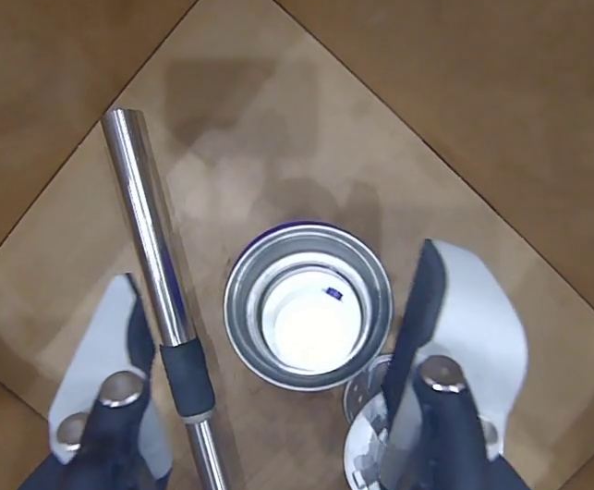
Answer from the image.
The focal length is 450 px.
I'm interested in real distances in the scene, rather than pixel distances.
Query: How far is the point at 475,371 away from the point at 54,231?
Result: 7.3 in.
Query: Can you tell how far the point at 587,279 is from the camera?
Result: 7.4 in.
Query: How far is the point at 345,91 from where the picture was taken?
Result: 7.8 in.
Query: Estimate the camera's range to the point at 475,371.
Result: 3.6 in.
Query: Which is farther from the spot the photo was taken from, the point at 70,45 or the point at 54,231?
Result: The point at 54,231.
